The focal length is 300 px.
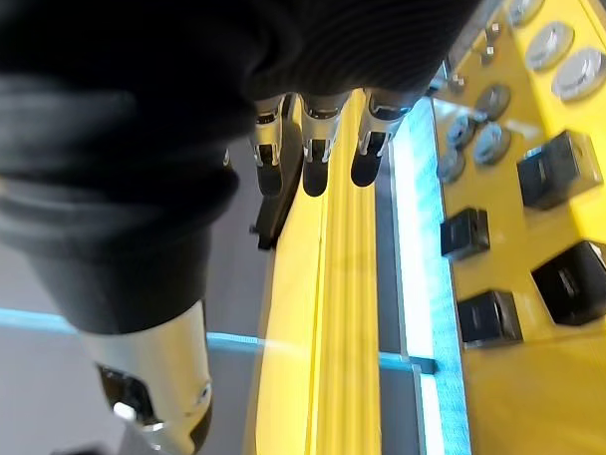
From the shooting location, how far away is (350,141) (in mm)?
326

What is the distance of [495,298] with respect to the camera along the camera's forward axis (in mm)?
589

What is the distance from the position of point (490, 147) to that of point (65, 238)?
850 mm

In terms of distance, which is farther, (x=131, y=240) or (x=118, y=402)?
(x=118, y=402)

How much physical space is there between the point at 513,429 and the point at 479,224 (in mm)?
408

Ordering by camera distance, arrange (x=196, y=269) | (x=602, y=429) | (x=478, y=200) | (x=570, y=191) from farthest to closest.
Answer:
(x=478, y=200), (x=570, y=191), (x=602, y=429), (x=196, y=269)

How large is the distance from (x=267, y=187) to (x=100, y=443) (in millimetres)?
923

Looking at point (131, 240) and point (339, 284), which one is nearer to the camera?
point (131, 240)

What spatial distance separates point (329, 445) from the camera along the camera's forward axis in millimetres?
207

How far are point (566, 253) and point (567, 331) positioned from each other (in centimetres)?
12.7

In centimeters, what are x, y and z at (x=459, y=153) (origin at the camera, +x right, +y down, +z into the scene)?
(42.0, -19.8, 82.8)

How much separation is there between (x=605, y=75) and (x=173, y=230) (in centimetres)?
73.6

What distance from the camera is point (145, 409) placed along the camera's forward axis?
3.98 inches

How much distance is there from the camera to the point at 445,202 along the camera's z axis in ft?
2.786

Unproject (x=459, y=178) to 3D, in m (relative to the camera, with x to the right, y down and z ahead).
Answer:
(0.411, -0.129, 0.808)

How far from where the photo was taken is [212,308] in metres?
0.892

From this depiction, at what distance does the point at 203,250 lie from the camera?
7.6cm

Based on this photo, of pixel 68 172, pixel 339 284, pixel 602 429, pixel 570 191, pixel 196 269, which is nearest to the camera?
pixel 68 172

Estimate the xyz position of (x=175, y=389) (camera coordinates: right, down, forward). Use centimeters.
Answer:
(-4.5, 5.7, 10.2)

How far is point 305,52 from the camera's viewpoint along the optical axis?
0.069 metres

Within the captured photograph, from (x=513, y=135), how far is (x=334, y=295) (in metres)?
0.655

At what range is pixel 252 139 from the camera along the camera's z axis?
131mm

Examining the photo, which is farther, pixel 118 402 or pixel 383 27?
pixel 118 402
